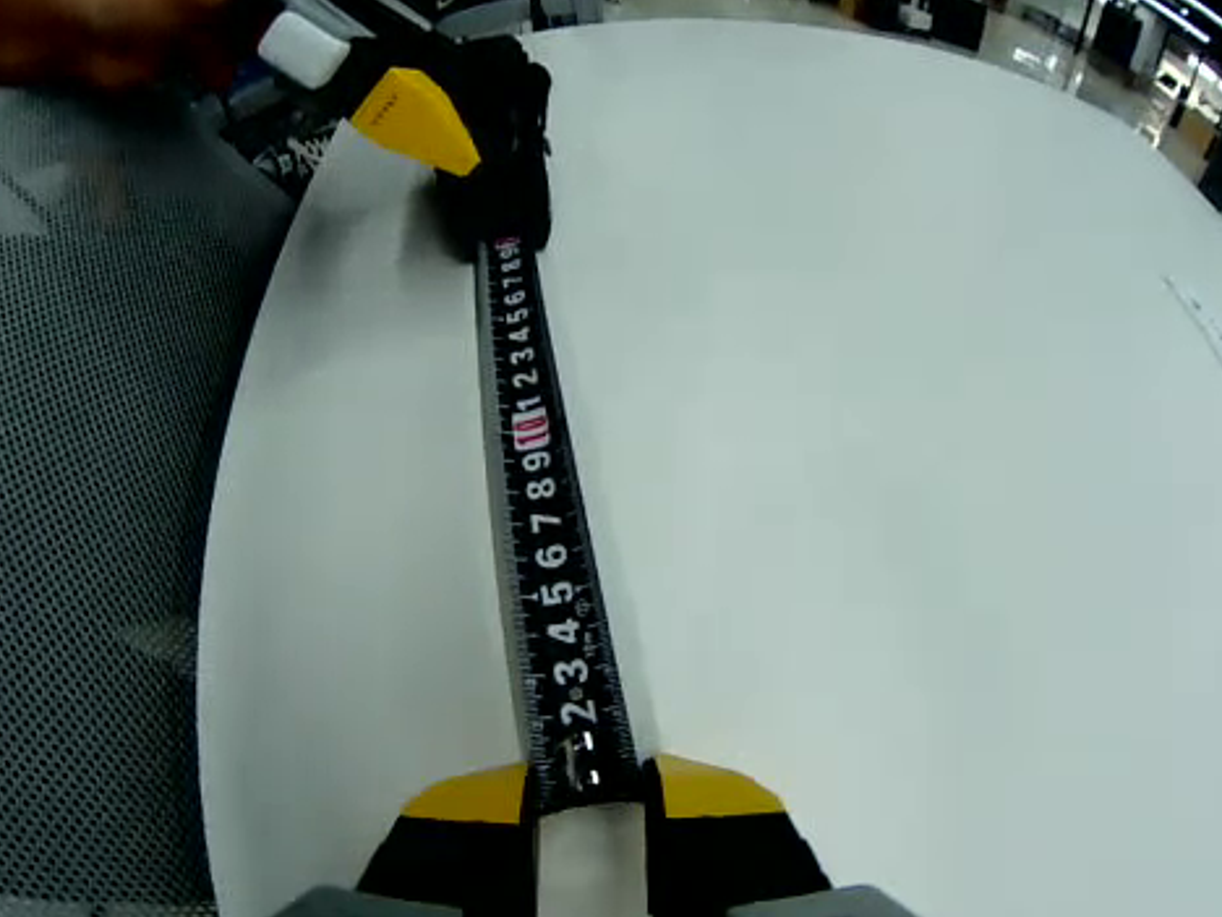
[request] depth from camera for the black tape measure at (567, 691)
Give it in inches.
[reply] 4.7 in
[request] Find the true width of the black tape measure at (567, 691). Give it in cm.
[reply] 2.2 cm
